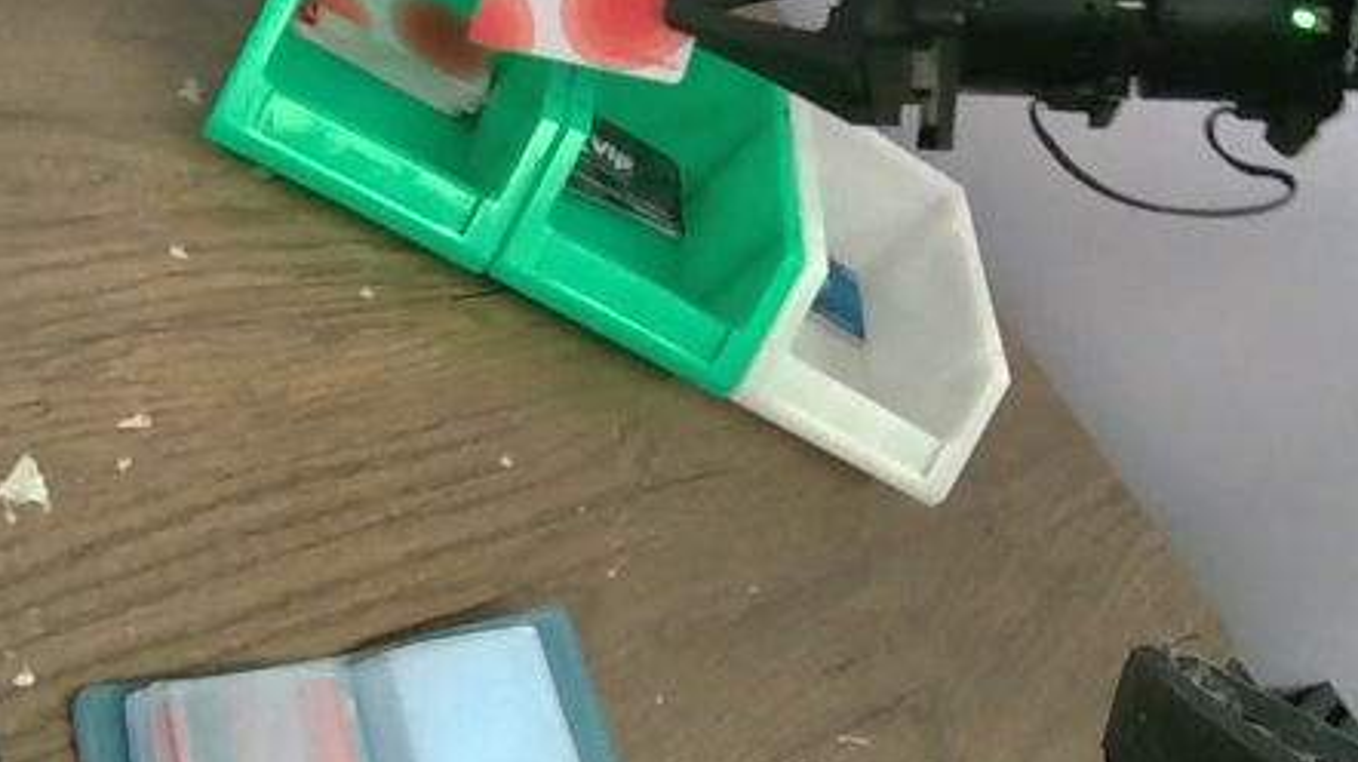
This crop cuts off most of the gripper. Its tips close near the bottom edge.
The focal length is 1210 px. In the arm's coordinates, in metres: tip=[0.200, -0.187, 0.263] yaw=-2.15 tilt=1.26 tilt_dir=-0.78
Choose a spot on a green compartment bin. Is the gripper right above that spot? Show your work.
Green compartment bin: at (732, 287)
Going straight down, the gripper lands: below the image
Gap right in the image ≈ 0.222 m
Gap up in the image ≈ 0.333 m
Image right, in the arm's axes = (cos(yaw), sin(yaw)) = (cos(-2.15), sin(-2.15)) = (-0.547, -0.837)
Image up, in the arm's axes = (-sin(yaw), cos(yaw)) = (0.837, -0.547)
Move = gap right × image right + gap up × image up = 0.222 × (-0.547, -0.837) + 0.333 × (0.837, -0.547) = (0.157, -0.368) m
Target = tip + move = (0.200, -0.187) + (0.157, -0.368) = (0.357, -0.555) m
Length of the move = √(0.157² + (-0.368)²) = 0.400 m
Lined up (within 0.02 m)? 0.400 ≥ 0.02, so no
